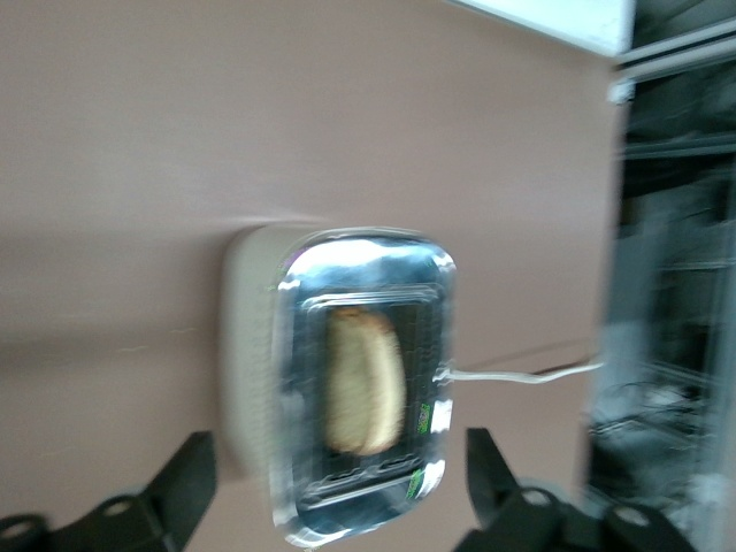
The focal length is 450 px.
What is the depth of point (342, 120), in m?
0.496
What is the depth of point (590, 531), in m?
0.100
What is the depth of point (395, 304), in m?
0.348
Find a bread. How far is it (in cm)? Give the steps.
Position in the image: (365, 380)
Opposite edges: (364, 456), (368, 311)
Size in pixels = √((368 − 364)² + (456 − 311)²) = 145 px
Actual size ≈ 10.5 cm
Depth = focal length × actual size / size in pixels = 450 × 10.5 / 145 = 32.6 cm
